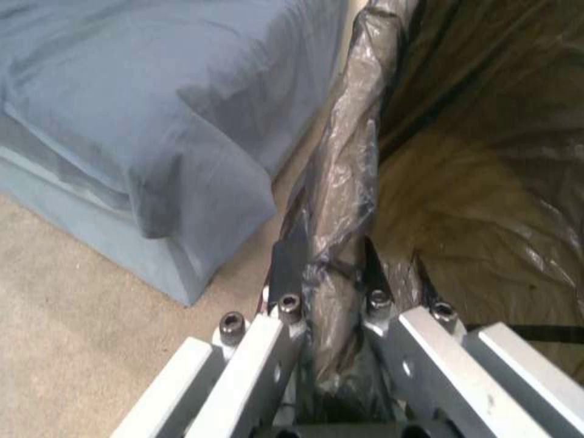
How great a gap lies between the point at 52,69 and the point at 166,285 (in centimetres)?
28.4

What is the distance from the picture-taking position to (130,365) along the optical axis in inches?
18.87

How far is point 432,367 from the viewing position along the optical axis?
0.253ft

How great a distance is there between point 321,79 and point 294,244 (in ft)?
2.05

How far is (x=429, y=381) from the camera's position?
79 mm

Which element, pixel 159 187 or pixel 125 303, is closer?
pixel 159 187

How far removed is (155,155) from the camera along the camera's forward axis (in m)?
0.33

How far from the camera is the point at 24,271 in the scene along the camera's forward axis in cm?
57.5

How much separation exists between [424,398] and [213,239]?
34.5 cm

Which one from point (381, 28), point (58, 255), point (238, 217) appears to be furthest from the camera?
point (58, 255)

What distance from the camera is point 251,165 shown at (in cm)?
41.1

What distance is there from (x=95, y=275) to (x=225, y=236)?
1.147 feet

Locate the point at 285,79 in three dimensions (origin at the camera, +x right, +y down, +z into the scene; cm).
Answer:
(-1.3, -19.0, 53.6)

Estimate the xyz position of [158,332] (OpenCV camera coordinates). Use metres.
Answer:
(-0.229, 0.141, 0.511)

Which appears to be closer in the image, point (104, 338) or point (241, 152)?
point (241, 152)

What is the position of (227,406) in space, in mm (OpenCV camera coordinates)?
(-15, 32, 69)

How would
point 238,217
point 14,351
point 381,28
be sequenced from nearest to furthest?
point 381,28 < point 238,217 < point 14,351

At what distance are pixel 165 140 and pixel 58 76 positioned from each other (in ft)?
0.62

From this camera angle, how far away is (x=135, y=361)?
48.4 cm

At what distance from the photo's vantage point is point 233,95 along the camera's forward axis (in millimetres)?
412

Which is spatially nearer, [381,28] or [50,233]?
[381,28]

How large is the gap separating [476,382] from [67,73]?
0.50 meters

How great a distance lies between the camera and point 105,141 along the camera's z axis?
0.33 metres
